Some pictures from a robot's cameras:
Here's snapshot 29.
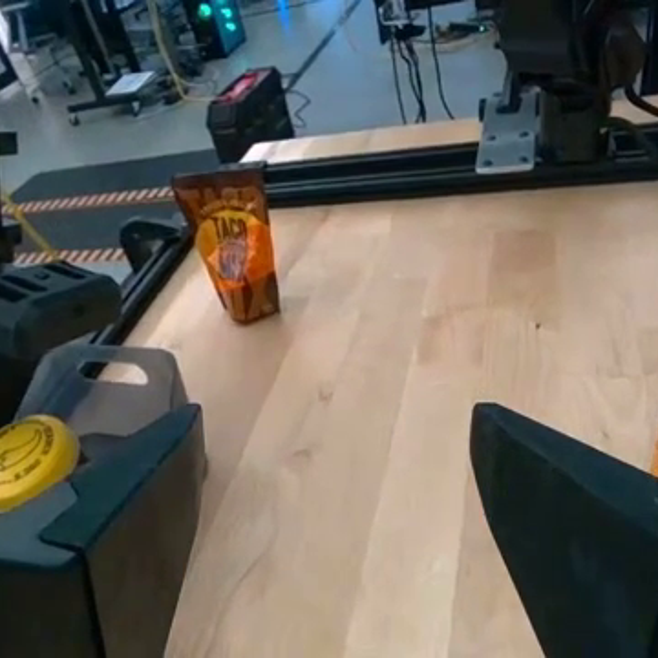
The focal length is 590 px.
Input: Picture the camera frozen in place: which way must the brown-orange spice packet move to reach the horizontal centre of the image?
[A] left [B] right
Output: [B]
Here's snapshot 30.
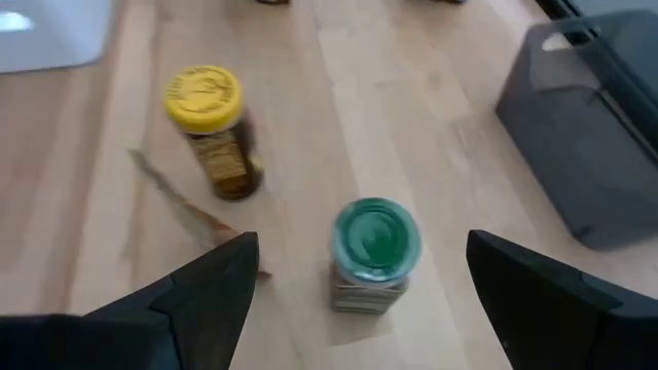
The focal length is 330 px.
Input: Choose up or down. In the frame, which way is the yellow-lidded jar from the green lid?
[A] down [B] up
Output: [B]
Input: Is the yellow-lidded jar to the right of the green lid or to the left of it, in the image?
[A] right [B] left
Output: [B]
